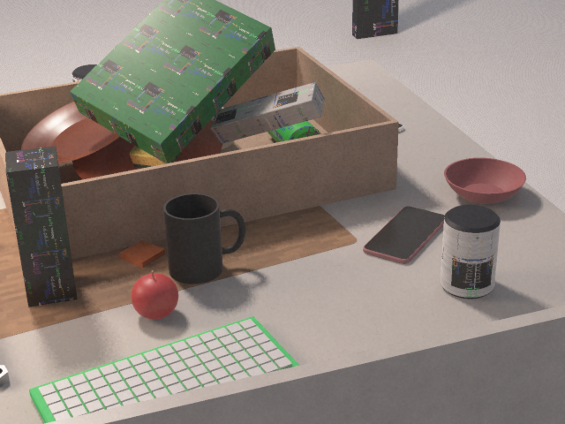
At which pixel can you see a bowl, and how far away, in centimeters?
(485, 179), 167.6 centimeters

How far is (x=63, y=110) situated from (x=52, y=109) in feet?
0.114

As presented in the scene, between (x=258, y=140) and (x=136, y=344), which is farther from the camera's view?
(x=258, y=140)

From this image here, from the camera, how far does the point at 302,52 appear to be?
6.265ft

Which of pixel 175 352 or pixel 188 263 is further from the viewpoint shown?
pixel 188 263

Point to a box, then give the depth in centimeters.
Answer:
[268,113], 160.6 centimeters

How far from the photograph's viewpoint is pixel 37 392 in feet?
3.938

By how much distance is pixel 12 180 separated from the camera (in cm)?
129.5

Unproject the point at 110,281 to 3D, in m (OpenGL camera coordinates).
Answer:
(-0.243, -0.098, -1.440)

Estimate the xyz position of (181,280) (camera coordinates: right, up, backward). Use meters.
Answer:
(-0.142, -0.096, -1.431)

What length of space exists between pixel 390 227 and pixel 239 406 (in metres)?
0.596

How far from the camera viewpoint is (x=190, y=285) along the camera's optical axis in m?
1.425

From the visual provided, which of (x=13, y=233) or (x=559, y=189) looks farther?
(x=559, y=189)

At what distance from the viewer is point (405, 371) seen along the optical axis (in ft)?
3.488

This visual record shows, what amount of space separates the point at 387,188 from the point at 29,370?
2.205 ft

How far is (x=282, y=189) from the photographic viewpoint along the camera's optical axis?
1.585 m

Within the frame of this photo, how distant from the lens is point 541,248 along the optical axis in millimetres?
1494

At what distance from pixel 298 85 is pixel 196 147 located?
1.142 ft

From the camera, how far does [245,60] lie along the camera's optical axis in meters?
1.625
